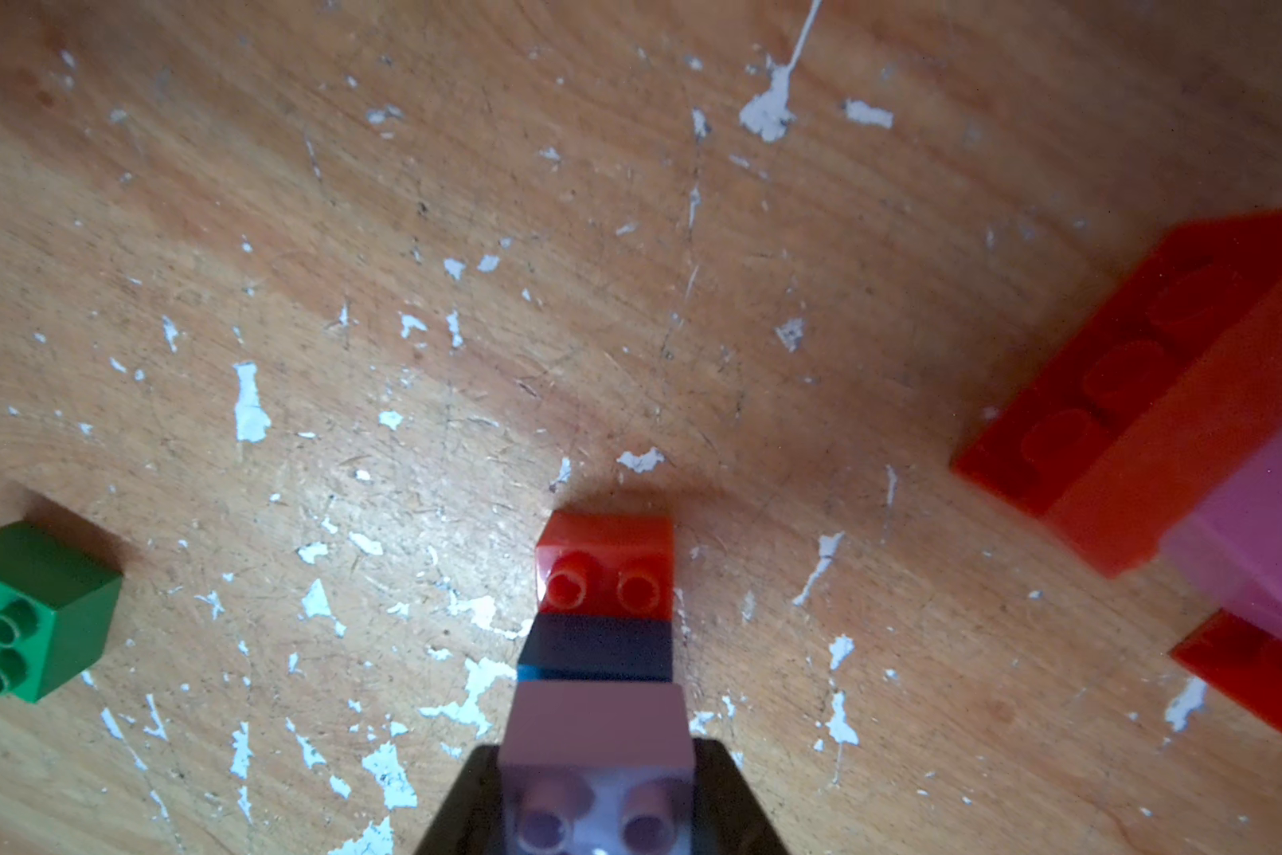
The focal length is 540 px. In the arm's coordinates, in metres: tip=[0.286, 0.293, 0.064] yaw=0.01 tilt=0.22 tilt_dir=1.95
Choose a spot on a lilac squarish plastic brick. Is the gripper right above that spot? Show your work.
Lilac squarish plastic brick: at (599, 728)
Spot straight below the gripper: (602, 772)
Offset right in the picture ≈ -0.001 m
Offset up in the picture ≈ 0.010 m
Picture right, in the arm's axes = (cos(yaw), sin(yaw)) = (cos(0.01), sin(0.01)) = (1.000, 0.010)
Picture up, in the arm's axes = (-sin(yaw), cos(yaw)) = (-0.010, 1.000)
Move = offset right × picture right + offset up × picture up = -0.001 × (1.000, 0.010) + 0.010 × (-0.010, 1.000) = (-0.001, 0.010) m
Target = tip + move = (0.286, 0.293) + (-0.001, 0.010) = (0.285, 0.303) m
Length of the move = √((-0.001)² + 0.010²) = 0.010 m
Lined up (within 0.02 m)? 0.010 < 0.02, so yes
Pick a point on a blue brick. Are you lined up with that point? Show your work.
Blue brick: at (594, 649)
Spot straight below the gripper: (602, 772)
Offset right in the picture ≈ -0.004 m
Offset up in the picture ≈ 0.011 m
Picture right, in the arm's axes = (cos(yaw), sin(yaw)) = (cos(0.01), sin(0.01)) = (1.000, 0.010)
Picture up, in the arm's axes = (-sin(yaw), cos(yaw)) = (-0.010, 1.000)
Move = offset right × picture right + offset up × picture up = -0.004 × (1.000, 0.010) + 0.011 × (-0.010, 1.000) = (-0.004, 0.011) m
Target = tip + move = (0.286, 0.293) + (-0.004, 0.011) = (0.282, 0.304) m
Length of the move = √((-0.004)² + 0.011²) = 0.012 m
Lined up (within 0.02 m)? 0.012 < 0.02, so yes
